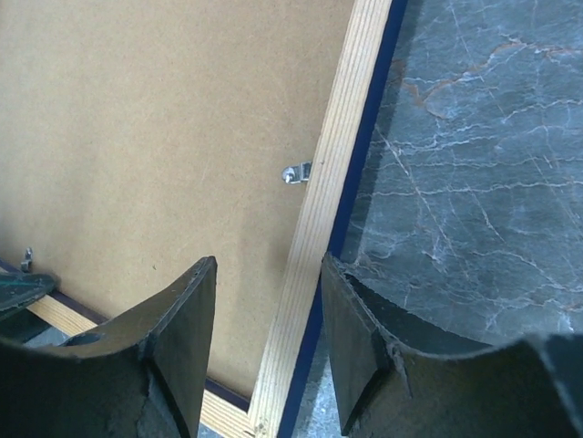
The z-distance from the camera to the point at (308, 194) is 15.8 cm.
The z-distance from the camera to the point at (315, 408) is 17.0 cm.
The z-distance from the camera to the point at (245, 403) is 17.0 cm.
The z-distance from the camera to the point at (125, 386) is 5.4 cm.
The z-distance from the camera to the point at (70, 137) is 24.2 cm.
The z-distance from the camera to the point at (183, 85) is 20.3 cm.
